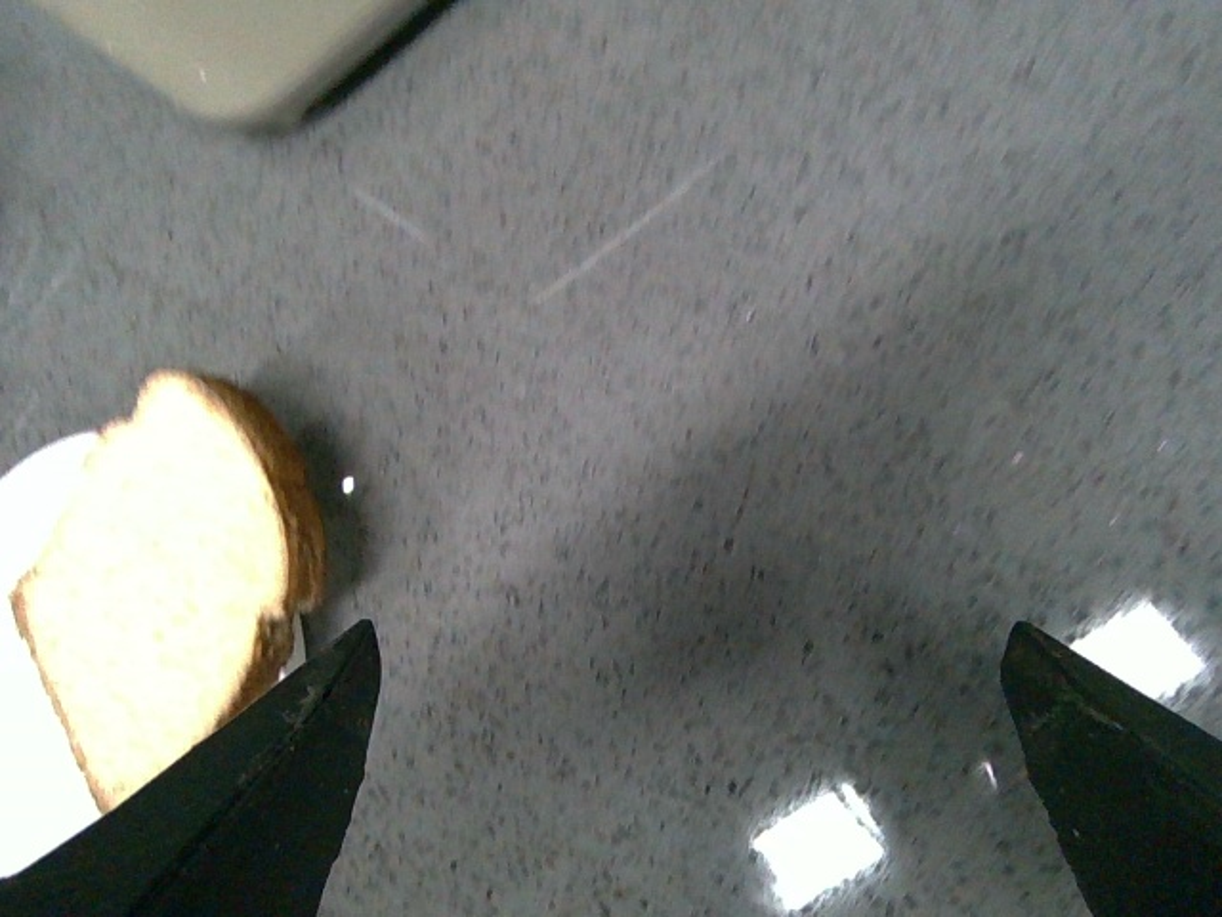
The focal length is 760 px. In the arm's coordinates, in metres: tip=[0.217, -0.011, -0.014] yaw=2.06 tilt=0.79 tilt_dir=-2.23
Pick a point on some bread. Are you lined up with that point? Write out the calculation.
Bread: pixel (176, 572)
Going straight down, the gripper lands at: (796, 624)
Offset right in the picture ≈ -0.178 m
Offset up in the picture ≈ 0.013 m
Picture right, in the arm's axes = (cos(yaw), sin(yaw)) = (cos(2.06), sin(2.06)) = (-0.470, 0.883)
Picture up, in the arm's axes = (-sin(yaw), cos(yaw)) = (-0.883, -0.470)
Move = offset right × picture right + offset up × picture up = -0.178 × (-0.470, 0.883) + 0.013 × (-0.883, -0.470) = (0.072, -0.163) m
Goal = tip + move = (0.217, -0.011) + (0.072, -0.163) = (0.289, -0.174) m
Length of the move = √(0.072² + (-0.163)²) = 0.178 m
Lined up (within 0.02 m)? 0.178 ≥ 0.02, so no
